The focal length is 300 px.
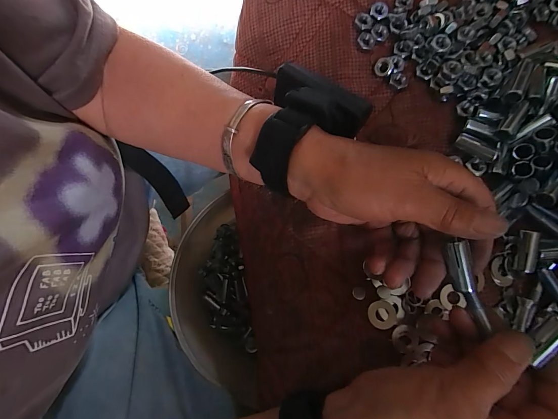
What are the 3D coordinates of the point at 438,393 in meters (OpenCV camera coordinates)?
(0.085, 0.098, 0.161)

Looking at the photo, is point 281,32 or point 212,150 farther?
point 281,32

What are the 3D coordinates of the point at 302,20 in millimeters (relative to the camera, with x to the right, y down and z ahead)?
(23, -187, 297)

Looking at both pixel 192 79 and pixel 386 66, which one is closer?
pixel 192 79

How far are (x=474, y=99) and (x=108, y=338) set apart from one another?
1.421 feet

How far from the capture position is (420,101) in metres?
0.273

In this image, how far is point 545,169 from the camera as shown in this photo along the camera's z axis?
0.769 feet

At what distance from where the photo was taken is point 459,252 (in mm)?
186

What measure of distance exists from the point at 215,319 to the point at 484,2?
1.670 feet

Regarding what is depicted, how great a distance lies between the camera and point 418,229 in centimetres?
21.1

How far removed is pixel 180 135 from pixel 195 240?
25.8cm

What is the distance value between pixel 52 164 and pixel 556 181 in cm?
36.8

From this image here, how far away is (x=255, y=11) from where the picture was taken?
312mm

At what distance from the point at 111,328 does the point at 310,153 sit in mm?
303

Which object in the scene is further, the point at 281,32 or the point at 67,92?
the point at 281,32

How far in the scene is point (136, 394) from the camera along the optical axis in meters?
0.293

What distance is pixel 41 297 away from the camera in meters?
0.193

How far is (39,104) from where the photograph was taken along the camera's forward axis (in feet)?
0.645

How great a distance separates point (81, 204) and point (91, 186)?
0.015m

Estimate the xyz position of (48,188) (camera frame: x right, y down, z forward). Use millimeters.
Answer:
(-148, -13, 193)

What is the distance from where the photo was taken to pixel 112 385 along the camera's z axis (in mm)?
296

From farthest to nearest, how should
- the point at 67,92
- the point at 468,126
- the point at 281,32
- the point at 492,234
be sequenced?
the point at 281,32 > the point at 468,126 > the point at 67,92 > the point at 492,234

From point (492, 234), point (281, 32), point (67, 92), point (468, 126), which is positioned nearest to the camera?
point (492, 234)
